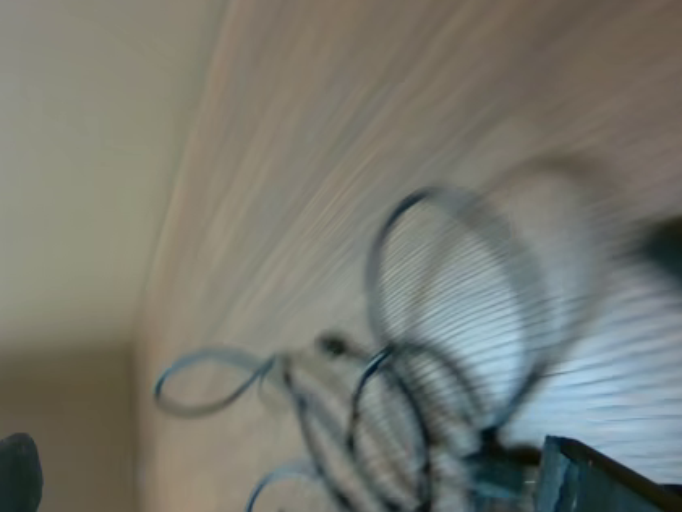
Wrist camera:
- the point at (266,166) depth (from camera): 334 mm
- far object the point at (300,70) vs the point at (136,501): the point at (136,501)
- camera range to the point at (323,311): 272 mm
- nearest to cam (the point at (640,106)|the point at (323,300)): the point at (640,106)
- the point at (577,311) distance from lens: 143 mm
